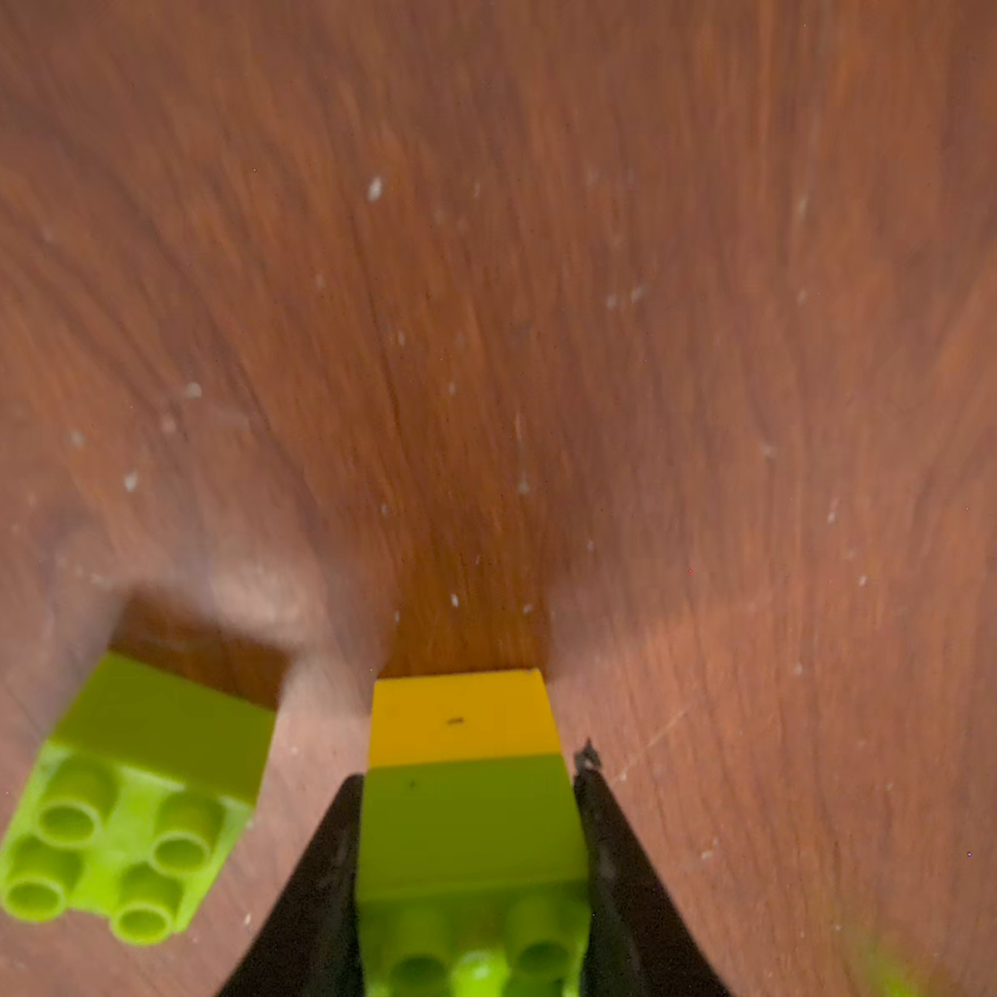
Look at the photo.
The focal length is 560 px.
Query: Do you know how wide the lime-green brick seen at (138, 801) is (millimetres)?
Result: ~30 mm
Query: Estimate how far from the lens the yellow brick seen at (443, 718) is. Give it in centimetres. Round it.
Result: ~9 cm
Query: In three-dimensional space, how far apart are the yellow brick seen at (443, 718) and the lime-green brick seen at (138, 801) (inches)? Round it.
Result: ~2 in
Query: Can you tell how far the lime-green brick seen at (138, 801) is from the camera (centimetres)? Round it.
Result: ~8 cm
